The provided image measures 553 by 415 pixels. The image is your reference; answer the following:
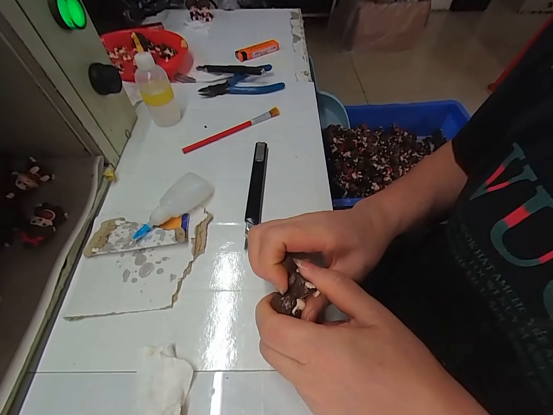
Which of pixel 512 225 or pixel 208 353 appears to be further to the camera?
pixel 208 353

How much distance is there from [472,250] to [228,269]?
20.3 centimetres

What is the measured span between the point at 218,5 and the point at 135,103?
37.5 cm

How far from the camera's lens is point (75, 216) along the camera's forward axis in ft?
0.914

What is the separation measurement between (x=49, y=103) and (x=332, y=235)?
28.0 centimetres

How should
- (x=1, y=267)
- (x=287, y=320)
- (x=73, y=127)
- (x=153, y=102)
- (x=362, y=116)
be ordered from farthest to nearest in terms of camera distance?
(x=362, y=116)
(x=153, y=102)
(x=73, y=127)
(x=1, y=267)
(x=287, y=320)

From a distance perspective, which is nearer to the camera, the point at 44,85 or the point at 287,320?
the point at 287,320

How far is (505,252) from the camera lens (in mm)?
187

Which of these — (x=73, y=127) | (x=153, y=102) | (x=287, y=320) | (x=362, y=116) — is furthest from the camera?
(x=362, y=116)

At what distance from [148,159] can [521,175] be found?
1.179ft

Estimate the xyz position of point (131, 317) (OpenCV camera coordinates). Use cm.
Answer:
(-12.4, 9.4, 23.6)

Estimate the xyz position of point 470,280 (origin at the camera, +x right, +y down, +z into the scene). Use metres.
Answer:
(0.149, 0.056, 0.211)

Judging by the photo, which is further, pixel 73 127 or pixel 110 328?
pixel 73 127

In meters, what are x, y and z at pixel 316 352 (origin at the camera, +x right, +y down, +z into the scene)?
(0.024, 0.086, 0.163)

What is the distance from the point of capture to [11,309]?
235mm

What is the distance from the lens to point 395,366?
15.9 centimetres

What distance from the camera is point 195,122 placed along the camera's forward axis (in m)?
0.386

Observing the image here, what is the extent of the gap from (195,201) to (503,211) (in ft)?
0.870

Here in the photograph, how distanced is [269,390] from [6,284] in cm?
24.3

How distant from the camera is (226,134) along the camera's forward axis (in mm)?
366

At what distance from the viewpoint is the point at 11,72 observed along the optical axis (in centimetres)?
22.8

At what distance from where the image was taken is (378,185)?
28.49 inches

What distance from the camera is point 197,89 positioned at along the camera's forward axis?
16.52 inches
